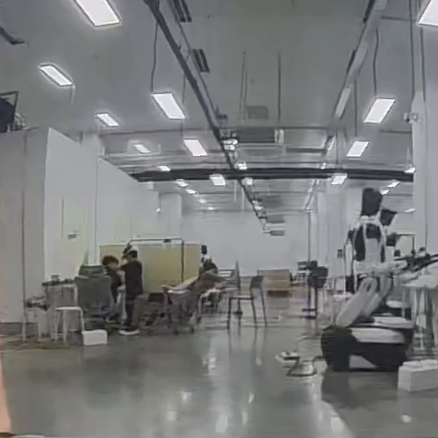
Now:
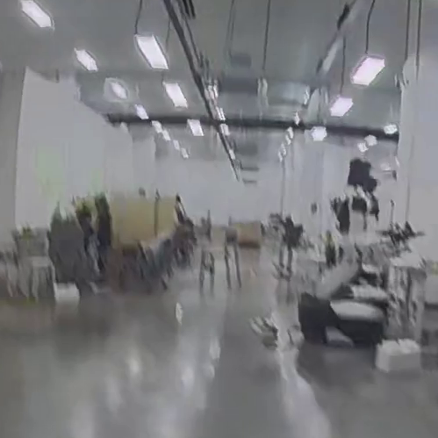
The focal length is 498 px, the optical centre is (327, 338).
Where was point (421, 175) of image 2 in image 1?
[437, 205]
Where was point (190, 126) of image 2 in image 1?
[213, 180]
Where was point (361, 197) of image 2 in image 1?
[375, 225]
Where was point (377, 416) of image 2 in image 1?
[400, 428]
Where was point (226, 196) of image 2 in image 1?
[254, 247]
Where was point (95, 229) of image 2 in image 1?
[122, 277]
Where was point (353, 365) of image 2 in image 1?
[377, 388]
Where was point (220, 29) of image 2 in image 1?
[234, 83]
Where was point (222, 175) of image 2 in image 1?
[248, 227]
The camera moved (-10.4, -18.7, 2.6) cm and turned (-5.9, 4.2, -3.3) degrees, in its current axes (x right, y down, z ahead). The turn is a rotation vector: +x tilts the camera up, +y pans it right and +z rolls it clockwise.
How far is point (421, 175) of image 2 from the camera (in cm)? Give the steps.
In image 1: (437, 205)
Lens distortion: too large to triangulate
Estimated depth ≈ 610.9 cm
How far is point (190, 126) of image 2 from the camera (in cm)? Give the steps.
In image 1: (213, 180)
Lens distortion: too large to triangulate
Estimated depth ≈ 742.2 cm
